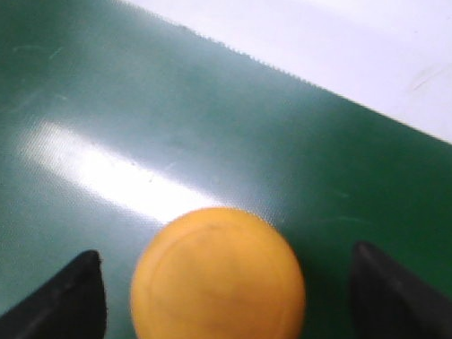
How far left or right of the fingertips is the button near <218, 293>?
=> Left 0.3cm.
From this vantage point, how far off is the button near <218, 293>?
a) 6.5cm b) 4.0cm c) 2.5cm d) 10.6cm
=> d)
